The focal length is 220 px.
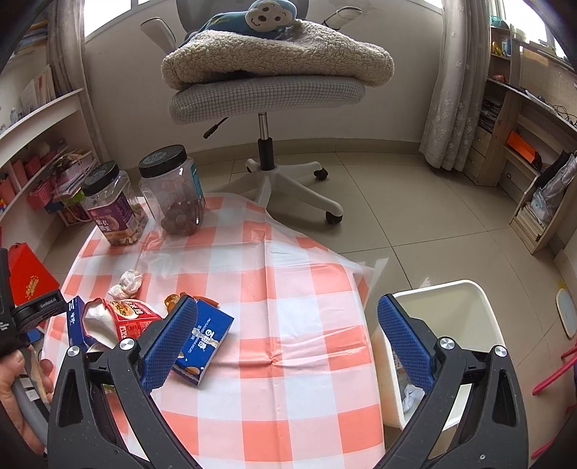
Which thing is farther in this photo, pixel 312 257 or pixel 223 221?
pixel 223 221

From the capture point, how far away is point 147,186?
1.063 ft

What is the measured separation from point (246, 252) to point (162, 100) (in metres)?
1.113

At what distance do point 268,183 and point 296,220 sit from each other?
0.174 m

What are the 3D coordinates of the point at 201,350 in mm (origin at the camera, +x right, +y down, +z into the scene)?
(-106, 140, 232)

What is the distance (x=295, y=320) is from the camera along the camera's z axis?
0.939 ft

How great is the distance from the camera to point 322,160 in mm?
1181

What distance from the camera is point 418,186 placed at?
992 mm

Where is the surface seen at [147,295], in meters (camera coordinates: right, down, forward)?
(-0.239, 0.101, 0.313)

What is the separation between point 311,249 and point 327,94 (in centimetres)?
32.9

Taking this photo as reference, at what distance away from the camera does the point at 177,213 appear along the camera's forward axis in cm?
38.3

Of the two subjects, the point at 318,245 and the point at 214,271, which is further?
the point at 318,245

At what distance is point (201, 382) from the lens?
0.728 feet

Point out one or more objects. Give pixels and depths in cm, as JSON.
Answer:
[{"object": "smaller blue packet", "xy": [206, 343], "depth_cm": 23.9}, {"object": "swivel chair", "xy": [267, 97], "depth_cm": 37.1}, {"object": "orange-and-white checked cloth", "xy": [289, 289], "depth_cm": 32.0}, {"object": "white bin", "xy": [451, 307], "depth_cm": 32.1}]

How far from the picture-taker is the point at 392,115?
109.6 centimetres

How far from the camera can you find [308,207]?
87.7 cm

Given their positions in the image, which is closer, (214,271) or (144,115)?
(214,271)

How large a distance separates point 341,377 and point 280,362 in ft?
0.258
